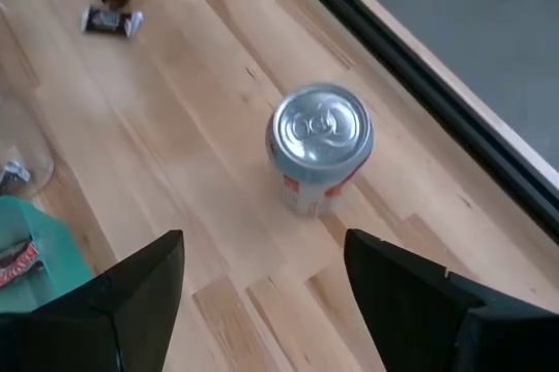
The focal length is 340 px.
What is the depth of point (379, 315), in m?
0.085
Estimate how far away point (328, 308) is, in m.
0.280
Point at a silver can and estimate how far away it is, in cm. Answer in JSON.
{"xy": [319, 135], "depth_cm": 19.0}
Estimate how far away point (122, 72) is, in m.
0.373
